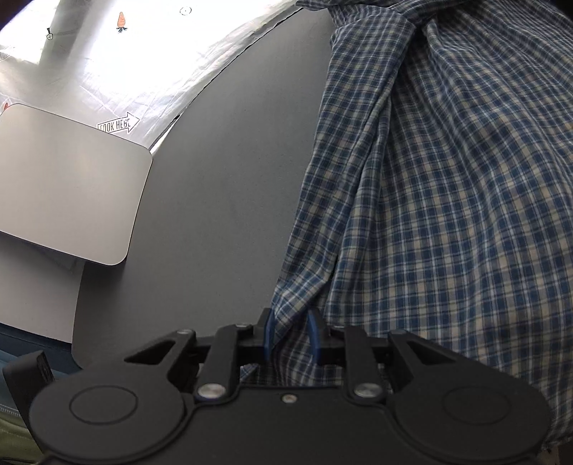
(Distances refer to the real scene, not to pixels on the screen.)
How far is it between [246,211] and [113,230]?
48.8cm

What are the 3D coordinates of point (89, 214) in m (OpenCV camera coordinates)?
(-0.501, -0.084, 0.516)

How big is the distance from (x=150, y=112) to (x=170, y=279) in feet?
1.953

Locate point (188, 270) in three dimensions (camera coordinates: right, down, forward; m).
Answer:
(-0.132, 0.028, 0.320)

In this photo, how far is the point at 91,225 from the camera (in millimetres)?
517

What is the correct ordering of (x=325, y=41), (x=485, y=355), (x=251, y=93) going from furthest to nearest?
(x=251, y=93) > (x=325, y=41) > (x=485, y=355)

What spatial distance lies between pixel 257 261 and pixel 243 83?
0.368 metres

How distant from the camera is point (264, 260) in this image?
0.232 m

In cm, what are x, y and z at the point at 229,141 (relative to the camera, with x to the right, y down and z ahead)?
(-9.3, -15.6, 36.1)

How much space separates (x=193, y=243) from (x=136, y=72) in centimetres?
60.7

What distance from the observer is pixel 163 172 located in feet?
1.811

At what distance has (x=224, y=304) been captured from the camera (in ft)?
0.820

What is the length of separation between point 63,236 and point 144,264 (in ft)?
0.858

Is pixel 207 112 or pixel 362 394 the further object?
pixel 207 112

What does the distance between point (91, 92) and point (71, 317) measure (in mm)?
647

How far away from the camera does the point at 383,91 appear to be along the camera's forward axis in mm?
173

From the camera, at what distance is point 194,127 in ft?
1.685

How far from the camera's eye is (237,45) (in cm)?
51.4

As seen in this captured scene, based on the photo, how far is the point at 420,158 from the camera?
0.162m

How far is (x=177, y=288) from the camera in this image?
1.074 feet

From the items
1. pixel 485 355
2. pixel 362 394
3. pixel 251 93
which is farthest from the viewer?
pixel 251 93

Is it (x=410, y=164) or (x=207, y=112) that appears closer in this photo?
(x=410, y=164)

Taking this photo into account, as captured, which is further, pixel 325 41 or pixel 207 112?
pixel 207 112
